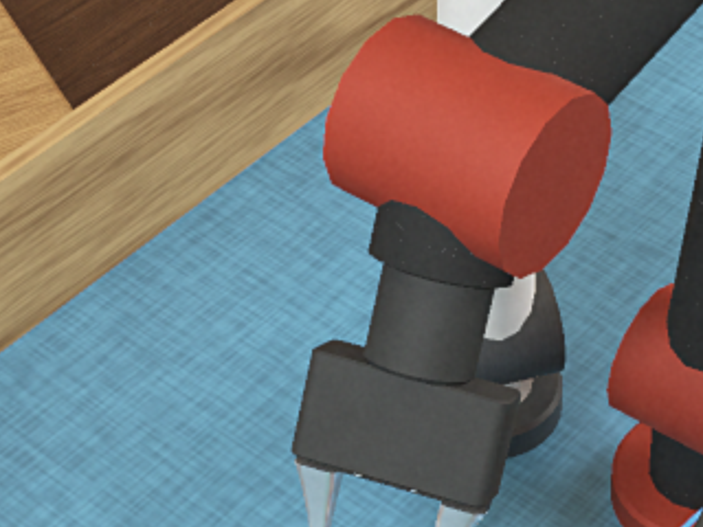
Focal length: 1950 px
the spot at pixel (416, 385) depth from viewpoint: 1.08 metres.
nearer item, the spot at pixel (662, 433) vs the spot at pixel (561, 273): The spot at pixel (662, 433).
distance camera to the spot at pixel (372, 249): 1.08 metres.
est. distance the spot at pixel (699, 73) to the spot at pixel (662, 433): 0.58 metres.
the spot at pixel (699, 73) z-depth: 1.95 metres.
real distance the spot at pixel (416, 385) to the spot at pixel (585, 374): 0.62 metres.
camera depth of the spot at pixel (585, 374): 1.67 metres.
